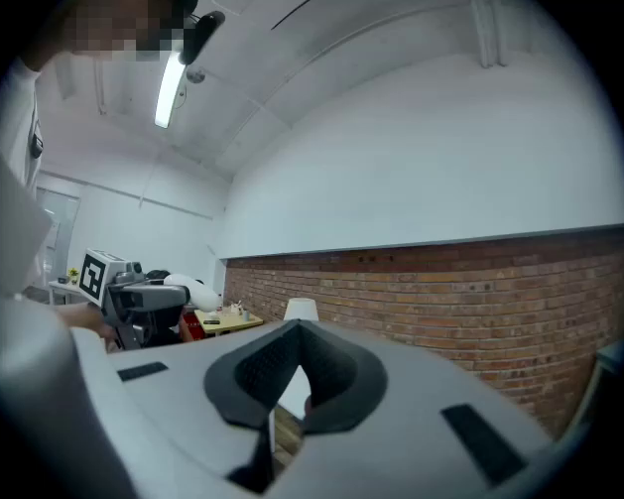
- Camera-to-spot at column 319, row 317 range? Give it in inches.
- 40.9 inches.
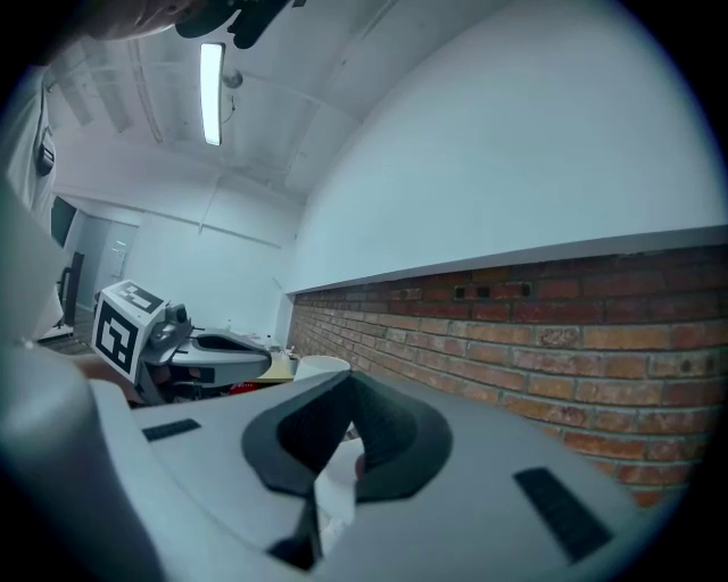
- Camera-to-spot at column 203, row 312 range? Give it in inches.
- 61.0 inches.
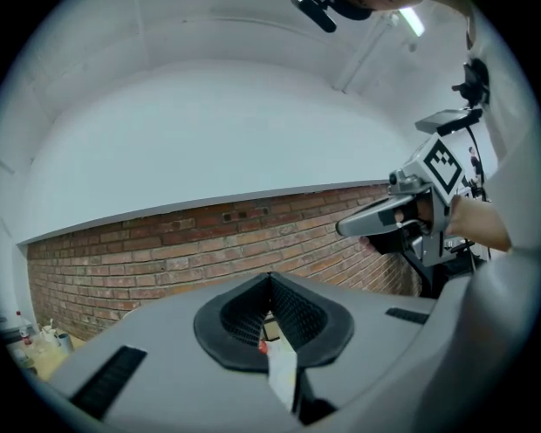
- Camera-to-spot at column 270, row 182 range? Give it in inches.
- 20.7 inches.
